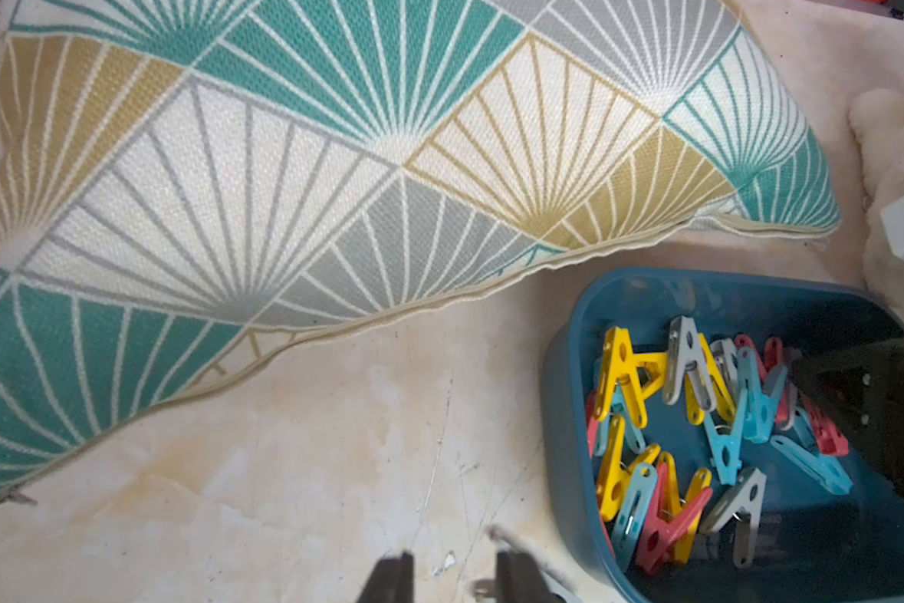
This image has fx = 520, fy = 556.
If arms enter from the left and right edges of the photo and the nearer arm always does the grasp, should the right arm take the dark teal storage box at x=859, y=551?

yes

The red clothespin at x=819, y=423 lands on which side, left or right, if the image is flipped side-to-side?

left

